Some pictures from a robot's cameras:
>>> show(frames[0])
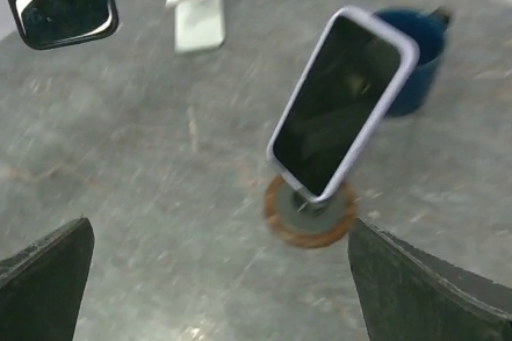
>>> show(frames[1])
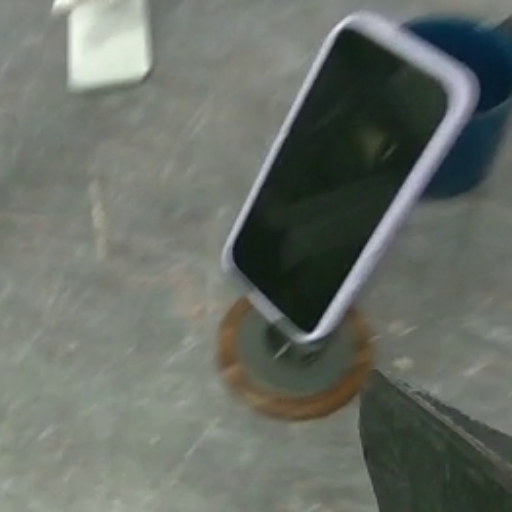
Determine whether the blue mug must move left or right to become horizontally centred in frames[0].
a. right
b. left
b.
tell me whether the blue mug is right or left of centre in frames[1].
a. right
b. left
a.
